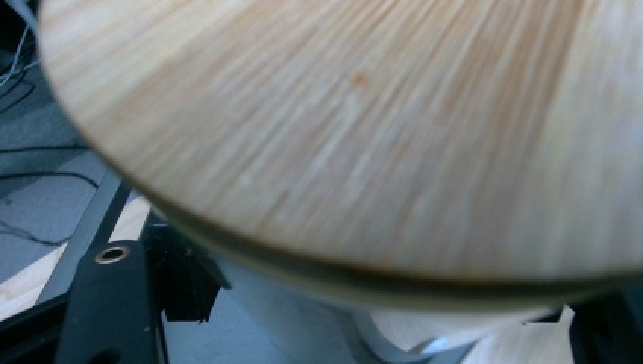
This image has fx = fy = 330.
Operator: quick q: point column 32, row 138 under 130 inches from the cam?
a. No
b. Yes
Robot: b
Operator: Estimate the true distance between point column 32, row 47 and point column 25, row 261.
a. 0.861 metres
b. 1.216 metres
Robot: b
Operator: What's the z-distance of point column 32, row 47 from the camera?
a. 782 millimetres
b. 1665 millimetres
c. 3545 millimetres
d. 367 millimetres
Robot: b
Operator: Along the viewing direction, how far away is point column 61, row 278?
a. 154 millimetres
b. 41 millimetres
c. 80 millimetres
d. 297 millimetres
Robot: a
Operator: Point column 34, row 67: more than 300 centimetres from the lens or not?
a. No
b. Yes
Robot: a
